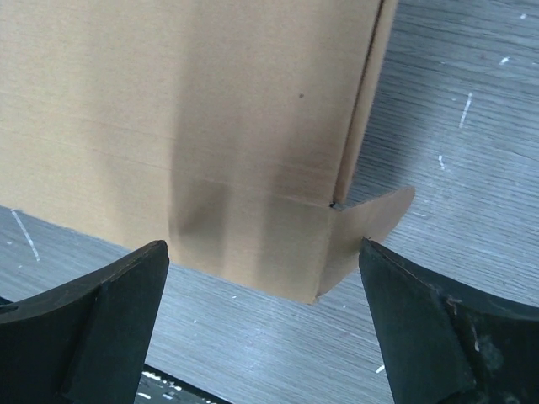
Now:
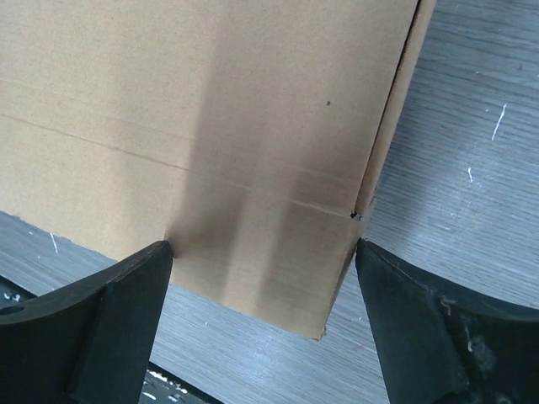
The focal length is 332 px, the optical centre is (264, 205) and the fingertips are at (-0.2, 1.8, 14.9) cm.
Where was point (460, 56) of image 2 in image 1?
[426, 48]
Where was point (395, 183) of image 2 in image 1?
[370, 174]
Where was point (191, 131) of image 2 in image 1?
[167, 130]
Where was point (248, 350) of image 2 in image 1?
[238, 344]
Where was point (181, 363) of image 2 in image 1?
[173, 361]
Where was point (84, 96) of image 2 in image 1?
[55, 99]
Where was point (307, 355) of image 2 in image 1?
[296, 345]
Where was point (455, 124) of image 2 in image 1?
[424, 114]
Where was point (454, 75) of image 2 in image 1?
[421, 66]
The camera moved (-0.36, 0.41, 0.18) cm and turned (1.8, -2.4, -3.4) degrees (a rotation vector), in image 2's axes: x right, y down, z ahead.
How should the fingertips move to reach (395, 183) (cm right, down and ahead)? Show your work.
Same point in image 1: (370, 174)
Lens distortion: small
Corrected for the turn = (370, 174) rotated by (-1.8, 2.4, 3.4) degrees = (387, 191)
Shift in x = 387 - 395 = -8 px, too small to triangulate
Depth: about 17.7 cm
Right of the camera = (x - centre x) * depth / focal length = (395 - 264) * 17.7 / 332 = 7.0 cm
Down from the camera = (y - centre y) * depth / focal length = (183 - 205) * 17.7 / 332 = -1.2 cm
Offset = (right, down, depth) - fingertips = (7.0, -1.2, 17.7) - (-0.2, 1.8, 14.9) = (7.2, -3.0, 2.8) cm
Is that point where the fingertips would close? no
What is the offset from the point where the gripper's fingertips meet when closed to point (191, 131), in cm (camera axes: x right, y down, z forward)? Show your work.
Same point in image 1: (167, 130)
Lens distortion: small
Corrected for the turn = (167, 130) rotated by (-1.8, 2.4, 3.4) degrees = (187, 137)
Shift in y = 137 - 131 = 6 px, too small to triangulate
Depth: about 13.5 cm
Right of the camera = (x - centre x) * depth / focal length = (191 - 264) * 13.5 / 332 = -3.0 cm
Down from the camera = (y - centre y) * depth / focal length = (131 - 205) * 13.5 / 332 = -3.0 cm
Offset = (right, down, depth) - fingertips = (-3.0, -3.0, 13.5) - (-0.2, 1.8, 14.9) = (-2.8, -4.8, -1.4) cm
Is that point where the fingertips would close? no
